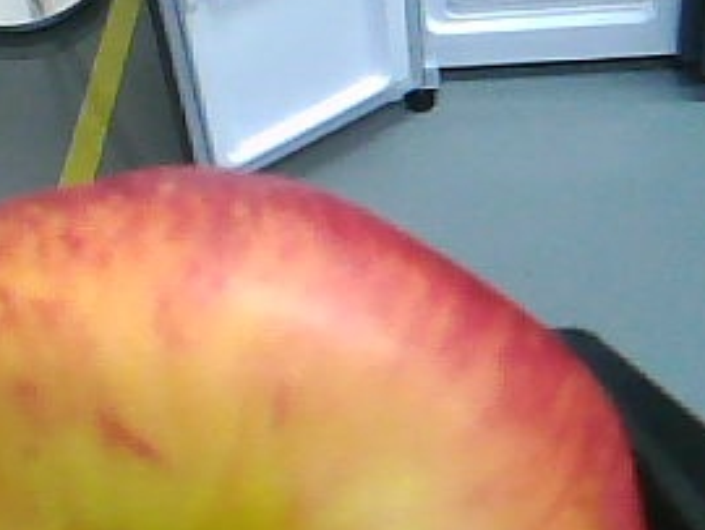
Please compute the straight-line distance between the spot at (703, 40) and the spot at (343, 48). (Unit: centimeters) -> 48.7 cm
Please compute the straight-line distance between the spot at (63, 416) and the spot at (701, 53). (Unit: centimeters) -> 182.7 cm
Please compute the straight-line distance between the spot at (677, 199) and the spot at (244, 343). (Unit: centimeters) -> 170.1 cm
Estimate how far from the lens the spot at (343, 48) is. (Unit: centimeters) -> 173.7 cm
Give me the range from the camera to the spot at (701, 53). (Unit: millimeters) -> 1818 mm
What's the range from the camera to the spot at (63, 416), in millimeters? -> 85 mm
